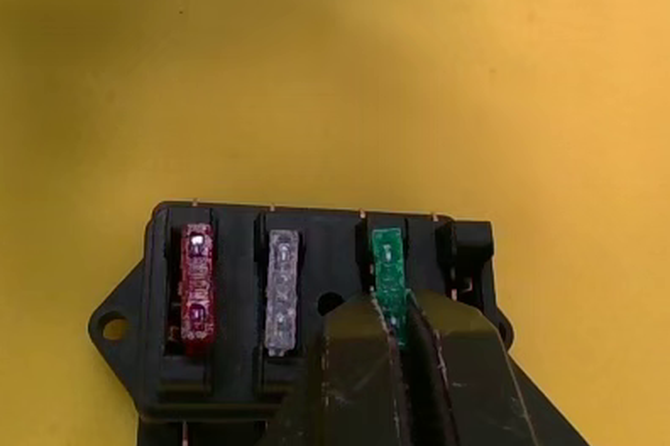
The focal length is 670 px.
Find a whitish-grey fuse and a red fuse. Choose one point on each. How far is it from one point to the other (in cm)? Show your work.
Whitish-grey fuse: pixel (280, 330), depth ≈ 11.5 cm
Red fuse: pixel (197, 237), depth ≈ 11.6 cm
Gap across the image ≈ 2.2 cm
Depth gap = 11.6 − 11.5 = 0.1 cm
Distance = √(gap across the image² + depth gap²) = √(2.2² + 0.1²) = 2.2 cm
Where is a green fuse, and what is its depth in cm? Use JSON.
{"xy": [389, 274], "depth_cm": 10.9}
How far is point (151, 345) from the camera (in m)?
0.111
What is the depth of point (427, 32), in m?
0.158
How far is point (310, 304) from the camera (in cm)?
12.1
